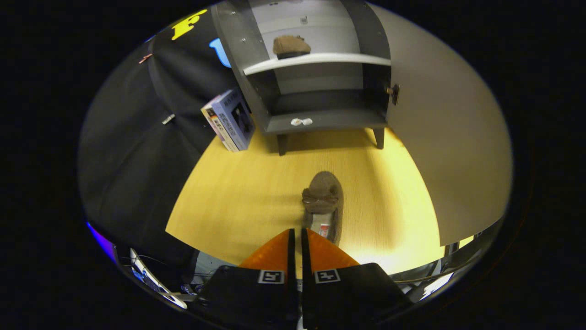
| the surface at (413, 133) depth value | 21 cm |
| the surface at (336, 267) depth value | 8 cm |
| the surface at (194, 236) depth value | 35 cm |
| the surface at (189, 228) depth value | 37 cm |
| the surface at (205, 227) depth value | 37 cm |
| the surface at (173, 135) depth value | 70 cm |
